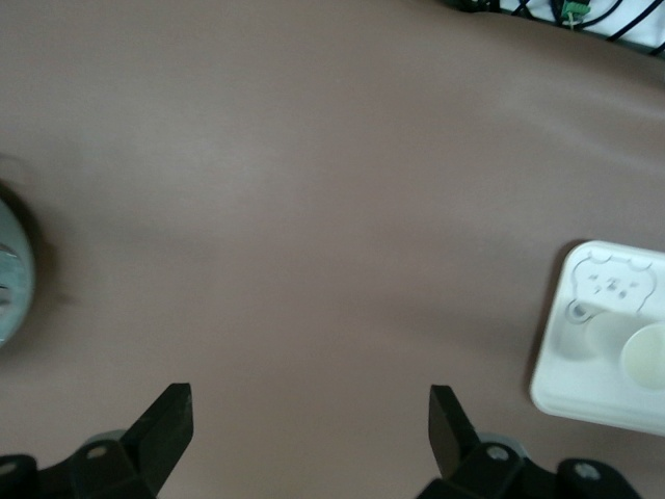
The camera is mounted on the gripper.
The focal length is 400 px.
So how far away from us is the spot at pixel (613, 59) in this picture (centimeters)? Approx. 45.8 centimeters
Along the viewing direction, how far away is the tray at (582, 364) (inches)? Approx. 19.7 inches
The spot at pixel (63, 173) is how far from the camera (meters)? Approx. 0.488 meters
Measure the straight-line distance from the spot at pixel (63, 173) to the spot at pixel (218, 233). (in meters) Approx. 0.203 meters
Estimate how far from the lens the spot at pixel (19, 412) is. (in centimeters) Approx. 52.9 centimeters
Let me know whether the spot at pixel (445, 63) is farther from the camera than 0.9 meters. No
